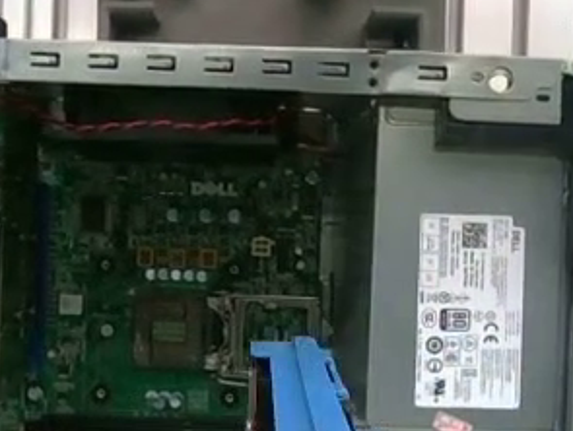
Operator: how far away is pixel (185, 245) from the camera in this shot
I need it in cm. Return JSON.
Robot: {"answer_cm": 44.5}
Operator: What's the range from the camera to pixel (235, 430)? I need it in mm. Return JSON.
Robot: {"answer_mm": 443}
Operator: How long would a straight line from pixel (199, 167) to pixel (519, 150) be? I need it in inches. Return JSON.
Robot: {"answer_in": 7.7}
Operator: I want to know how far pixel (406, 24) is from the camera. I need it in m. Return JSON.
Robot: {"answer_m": 0.437}
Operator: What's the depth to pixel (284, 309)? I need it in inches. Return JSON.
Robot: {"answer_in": 17.4}
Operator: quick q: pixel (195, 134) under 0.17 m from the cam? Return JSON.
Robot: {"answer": false}
